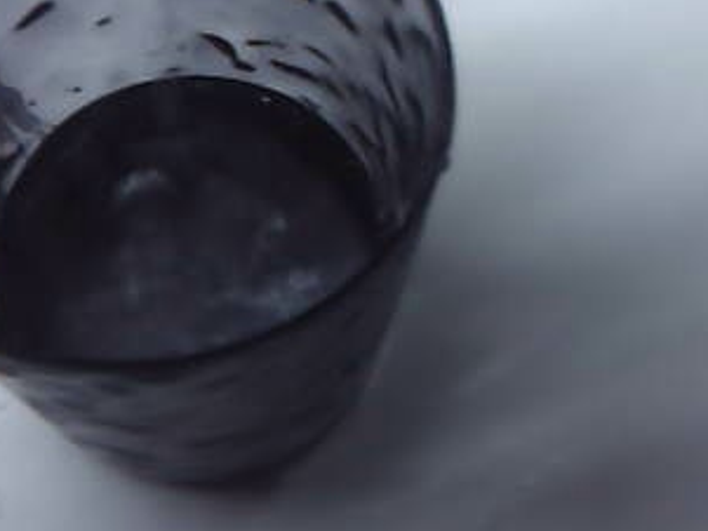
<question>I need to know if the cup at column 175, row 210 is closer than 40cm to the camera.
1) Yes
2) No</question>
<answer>1</answer>
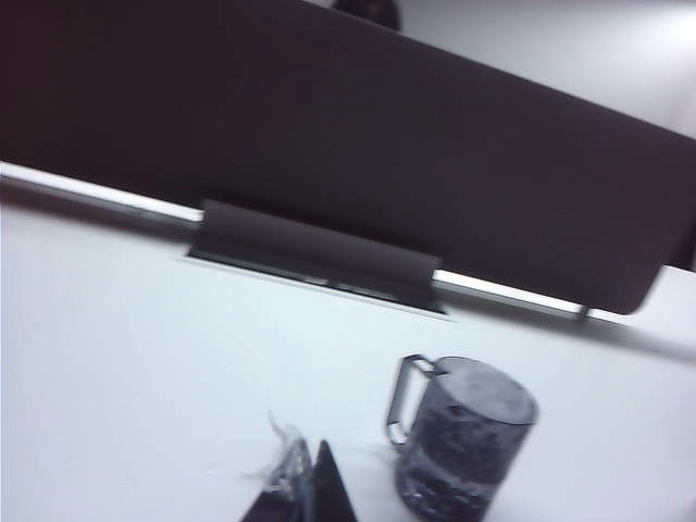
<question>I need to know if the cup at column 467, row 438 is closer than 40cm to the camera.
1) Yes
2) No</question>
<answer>1</answer>
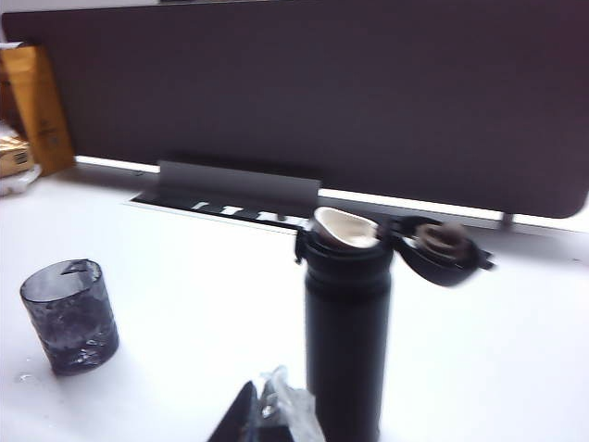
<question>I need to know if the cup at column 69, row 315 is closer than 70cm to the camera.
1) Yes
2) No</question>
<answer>1</answer>
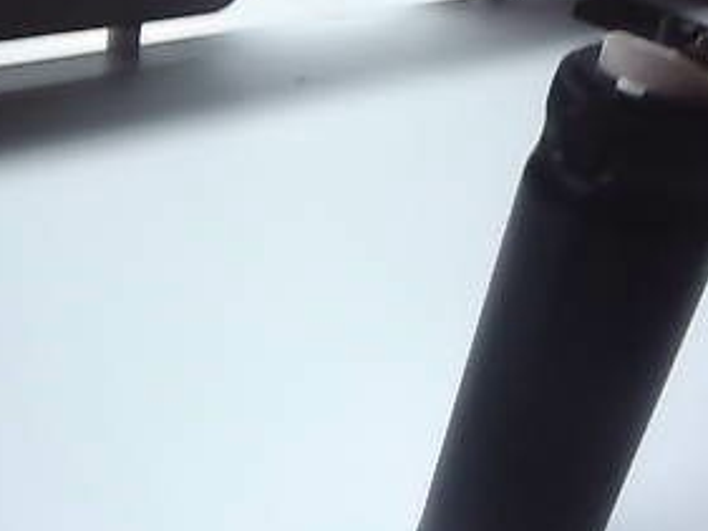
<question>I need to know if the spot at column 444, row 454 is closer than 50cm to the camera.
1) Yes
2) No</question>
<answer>1</answer>
